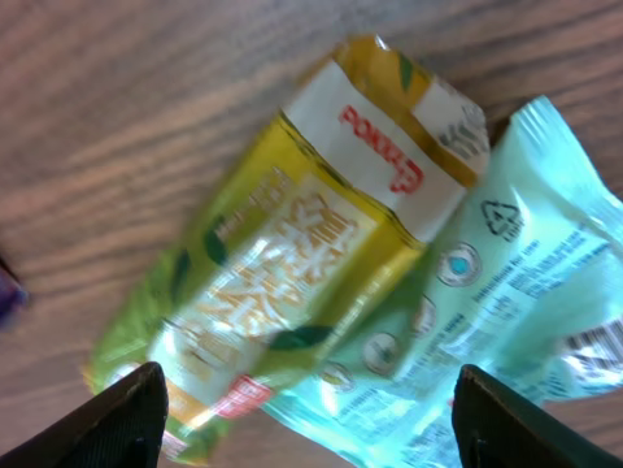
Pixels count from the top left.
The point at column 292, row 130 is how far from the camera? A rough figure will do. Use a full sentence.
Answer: Relative to the camera, the point at column 292, row 130 sits at a depth of 106mm.
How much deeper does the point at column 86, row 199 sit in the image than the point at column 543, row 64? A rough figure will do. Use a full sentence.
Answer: In this image, the point at column 86, row 199 is behind the point at column 543, row 64 by roughly 32mm.
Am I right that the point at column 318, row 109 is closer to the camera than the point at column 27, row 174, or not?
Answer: yes
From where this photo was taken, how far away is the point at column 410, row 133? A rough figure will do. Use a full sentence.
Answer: In camera coordinates, the point at column 410, row 133 has a depth of 104mm.
